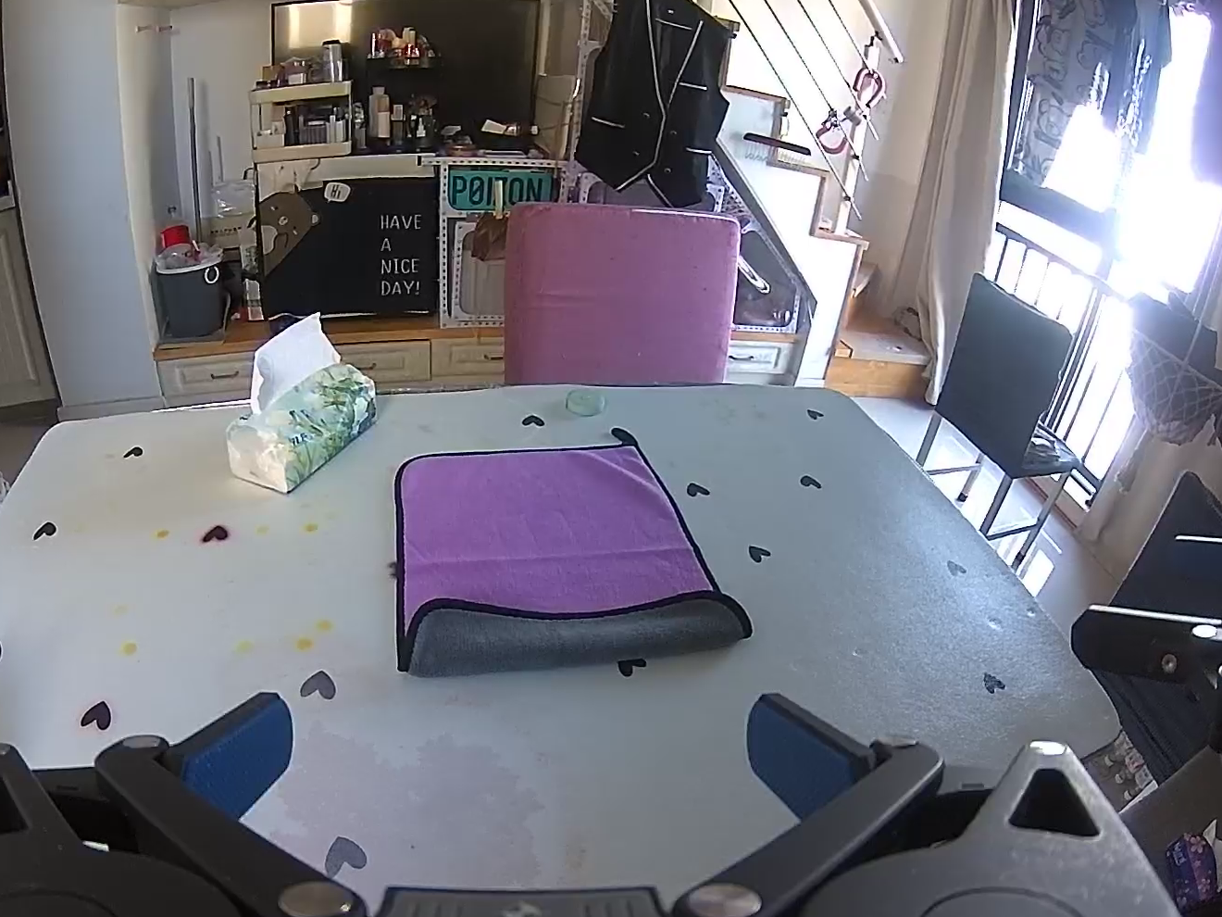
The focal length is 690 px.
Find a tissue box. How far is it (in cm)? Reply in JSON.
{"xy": [277, 445], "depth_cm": 68.0}
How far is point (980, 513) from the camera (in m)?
2.057
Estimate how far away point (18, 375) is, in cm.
205.3
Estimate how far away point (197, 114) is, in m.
1.990
